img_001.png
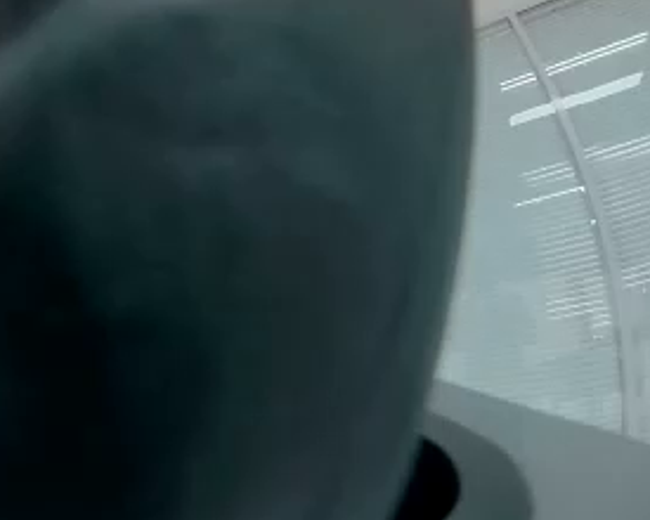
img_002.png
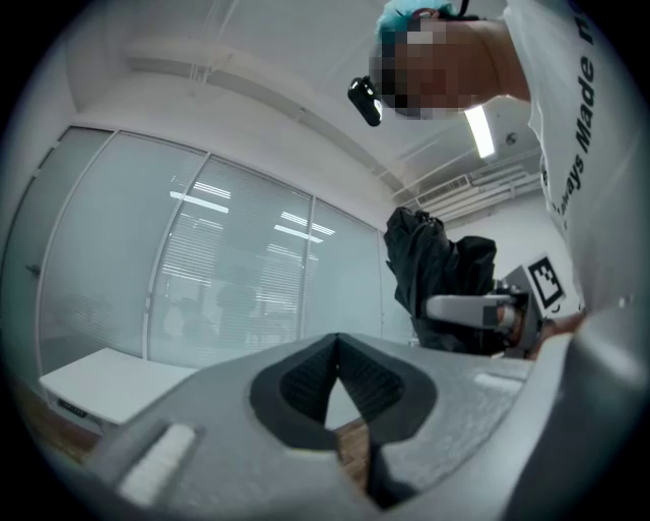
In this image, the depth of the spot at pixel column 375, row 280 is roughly 2.27 m.
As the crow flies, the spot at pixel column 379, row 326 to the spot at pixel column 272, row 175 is 2.48 m.
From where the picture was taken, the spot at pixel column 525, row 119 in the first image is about 1.41 m away.
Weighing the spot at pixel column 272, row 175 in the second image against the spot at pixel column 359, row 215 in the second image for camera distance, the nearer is the spot at pixel column 272, row 175 in the second image.
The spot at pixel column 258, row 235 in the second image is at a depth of 1.37 m.
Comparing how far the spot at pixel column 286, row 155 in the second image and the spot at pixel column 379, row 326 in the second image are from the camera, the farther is the spot at pixel column 379, row 326 in the second image.
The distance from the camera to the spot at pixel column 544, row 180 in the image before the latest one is 1.36 m.
